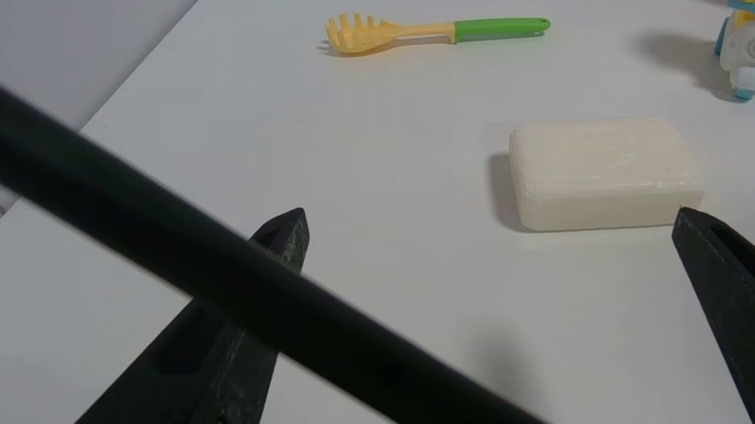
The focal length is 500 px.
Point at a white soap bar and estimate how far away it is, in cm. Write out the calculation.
Position in the image: (604, 172)
Endpoints: (514, 178), (698, 169)
Size in pixels = √((698 - 514)² + (178 - 169)²) = 184 px
Real size ≈ 8.6 cm
Distance from the camera = focal length × real size / size in pixels = 500 × 8.6 / 184 = 23.4 cm
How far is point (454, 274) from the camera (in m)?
0.23
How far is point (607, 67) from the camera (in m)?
0.36
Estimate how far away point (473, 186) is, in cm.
27.0
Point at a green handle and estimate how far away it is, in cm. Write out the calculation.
Position in the image: (473, 29)
Endpoints: (455, 31), (549, 24)
Size in pixels = √((549 - 455)² + (31 - 24)²) = 94 px
Real size ≈ 7.4 cm
Distance from the camera = focal length × real size / size in pixels = 500 × 7.4 / 94 = 39.4 cm
